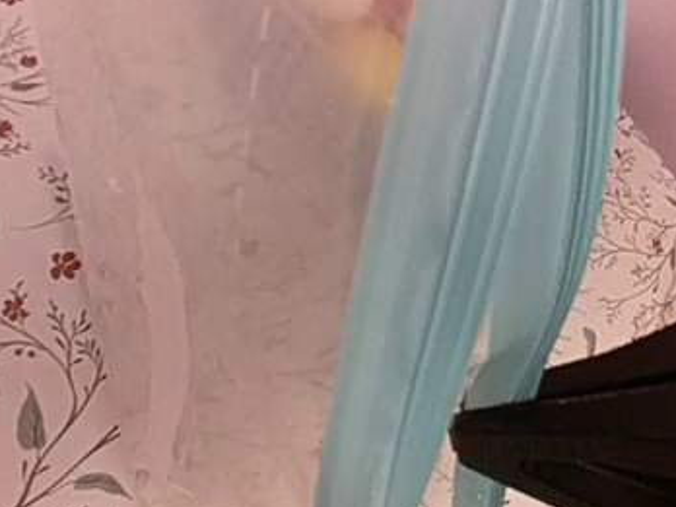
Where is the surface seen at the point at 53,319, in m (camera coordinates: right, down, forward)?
(-0.142, 0.034, 0.310)

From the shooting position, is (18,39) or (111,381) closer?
(111,381)

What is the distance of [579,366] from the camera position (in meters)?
0.121

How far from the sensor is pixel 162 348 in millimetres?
311

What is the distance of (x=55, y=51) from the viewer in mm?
373

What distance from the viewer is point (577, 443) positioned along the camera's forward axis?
11.1 cm

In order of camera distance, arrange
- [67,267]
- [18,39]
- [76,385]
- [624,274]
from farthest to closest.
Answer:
[624,274]
[18,39]
[67,267]
[76,385]

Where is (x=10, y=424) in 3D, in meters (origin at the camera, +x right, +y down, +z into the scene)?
(-0.154, 0.081, 0.279)

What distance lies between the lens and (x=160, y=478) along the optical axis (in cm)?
29.3

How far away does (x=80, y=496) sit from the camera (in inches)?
10.97

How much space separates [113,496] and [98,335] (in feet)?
0.265

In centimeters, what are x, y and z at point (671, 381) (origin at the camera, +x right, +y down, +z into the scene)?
(6.0, 2.4, 10.8)

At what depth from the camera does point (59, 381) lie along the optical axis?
299mm

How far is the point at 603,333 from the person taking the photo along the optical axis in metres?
0.465

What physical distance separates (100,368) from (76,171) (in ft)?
0.361

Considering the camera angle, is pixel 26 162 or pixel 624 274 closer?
pixel 26 162

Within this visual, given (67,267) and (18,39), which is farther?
(18,39)

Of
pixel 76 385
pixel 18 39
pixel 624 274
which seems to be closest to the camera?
pixel 76 385

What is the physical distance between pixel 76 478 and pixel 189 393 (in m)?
0.069

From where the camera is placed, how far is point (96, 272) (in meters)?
0.323

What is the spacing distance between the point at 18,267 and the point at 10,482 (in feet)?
0.359

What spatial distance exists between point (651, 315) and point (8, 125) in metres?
0.488

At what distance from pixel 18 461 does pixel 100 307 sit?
87mm
